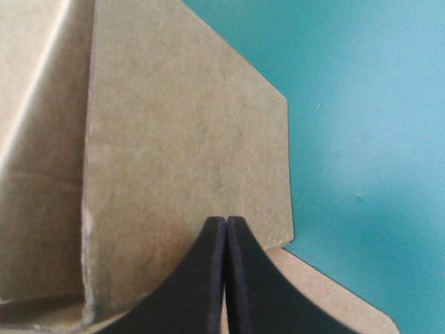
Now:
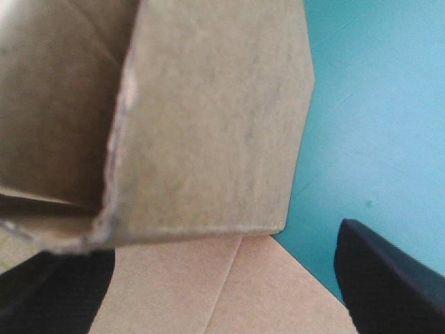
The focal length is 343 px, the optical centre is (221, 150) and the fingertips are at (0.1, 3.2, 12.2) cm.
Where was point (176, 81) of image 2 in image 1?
[126, 195]
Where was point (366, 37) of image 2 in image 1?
[325, 51]
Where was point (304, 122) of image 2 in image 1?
[287, 139]
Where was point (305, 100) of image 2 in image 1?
[280, 122]
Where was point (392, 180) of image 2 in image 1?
[377, 172]
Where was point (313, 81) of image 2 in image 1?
[284, 102]
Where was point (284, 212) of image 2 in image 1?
[287, 224]
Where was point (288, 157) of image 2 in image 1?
[276, 178]
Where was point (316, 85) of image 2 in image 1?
[290, 104]
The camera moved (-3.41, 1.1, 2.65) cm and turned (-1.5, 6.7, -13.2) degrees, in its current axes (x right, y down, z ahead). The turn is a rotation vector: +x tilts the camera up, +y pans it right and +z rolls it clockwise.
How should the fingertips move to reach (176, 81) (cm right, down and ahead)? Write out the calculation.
In image 1: (126, 195)
Lens distortion: small
Without the rotation = (126, 195) rotated by (1.5, -6.7, 13.2) degrees = (75, 159)
Disparity in x = 75 - 176 = -101 px
Pixels from centre = 75 - 221 = -146 px
Depth = (focal length * move right - pixels from centre * move ahead) / disparity = (343 * (-3.41) - (-146) * 2.65) / (-101) = (-1169.63 - (-386.9)) / (-101) = -782.73 / (-101) = 7.7 cm
Right of the camera = (x - centre x) * depth / focal length = (176 - 221) * 7.7 / 343 = -1.0 cm
Down from the camera = (y - centre y) * depth / focal length = (81 - 150) * 7.7 / 343 = -1.5 cm
From the fingertips = (right, down, depth) - fingertips = (-1.0, -1.5, 7.7) - (0.1, 3.2, 12.2) = (-1.1, -4.7, -4.5) cm
Between the fingers? no
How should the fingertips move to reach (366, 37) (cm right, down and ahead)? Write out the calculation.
In image 1: (325, 51)
Lens distortion: small
Without the rotation = (325, 51) rotated by (1.5, -6.7, 13.2) degrees = (304, 66)
Disparity in x = 304 - 366 = -62 px
Pixels from centre = 304 - 221 = 83 px
Depth = (focal length * move right - pixels from centre * move ahead) / disparity = (343 * (-3.41) - 83 * 2.65) / (-62) = (-1169.63 - 219.95) / (-62) = -1389.58 / (-62) = 22.4 cm
Right of the camera = (x - centre x) * depth / focal length = (366 - 221) * 22.4 / 343 = 9.5 cm
Down from the camera = (y - centre y) * depth / focal length = (37 - 150) * 22.4 / 343 = -7.4 cm
From the fingertips = (right, down, depth) - fingertips = (9.5, -7.4, 22.4) - (0.1, 3.2, 12.2) = (9.4, -10.6, 10.2) cm
Between the fingers? no
